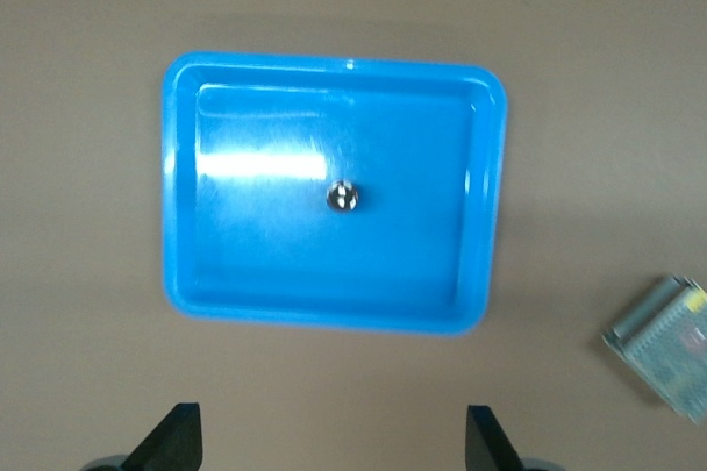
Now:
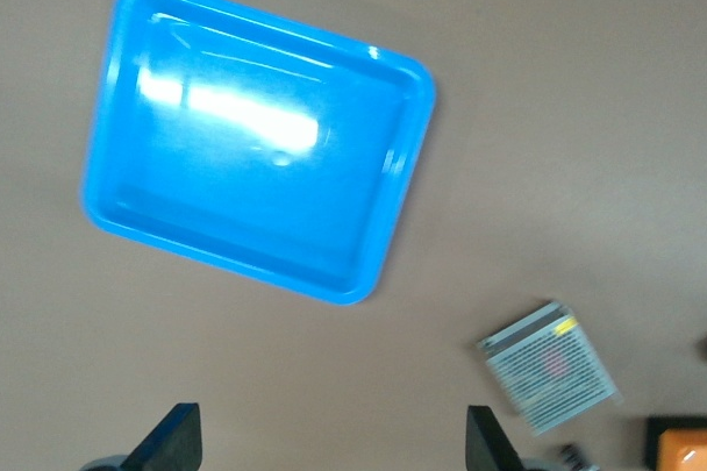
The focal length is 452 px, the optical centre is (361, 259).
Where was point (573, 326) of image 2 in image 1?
[705, 298]
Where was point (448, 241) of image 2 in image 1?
[546, 242]
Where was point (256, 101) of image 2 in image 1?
[319, 149]
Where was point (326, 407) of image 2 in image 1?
[456, 444]
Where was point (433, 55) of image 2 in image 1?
[489, 58]
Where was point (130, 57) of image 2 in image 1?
[185, 136]
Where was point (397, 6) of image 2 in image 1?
[441, 19]
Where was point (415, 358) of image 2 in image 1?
[538, 371]
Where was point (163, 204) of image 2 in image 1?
[244, 275]
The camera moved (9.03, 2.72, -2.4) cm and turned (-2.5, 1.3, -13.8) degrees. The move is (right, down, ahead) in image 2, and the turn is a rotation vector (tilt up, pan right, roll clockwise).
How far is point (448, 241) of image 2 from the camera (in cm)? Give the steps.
Match in image 1: (546, 242)
Lens distortion: small
Without the rotation = (546, 242) rotated by (2.5, -1.3, 13.8) degrees = (535, 266)
Shift in x = 535 - 448 = 87 px
Pixels from centre = 535 - 361 = 174 px
Depth = (focal length * move right - pixels from centre * move ahead) / shift = (452 * 9.03 - 174 * (-2.4)) / 87 = (4081.56 - (-417.6)) / 87 = 4499.16 / 87 = 51.7 cm
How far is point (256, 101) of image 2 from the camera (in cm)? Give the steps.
Match in image 1: (319, 149)
Lens distortion: small
Without the rotation = (319, 149) rotated by (2.5, -1.3, 13.8) degrees = (338, 120)
Shift in x = 338 - 256 = 82 px
Pixels from centre = 338 - 361 = -23 px
Depth = (focal length * move right - pixels from centre * move ahead) / shift = (452 * 9.03 - (-23) * (-2.4)) / 82 = (4081.56 - 55.2) / 82 = 4026.36 / 82 = 49.1 cm
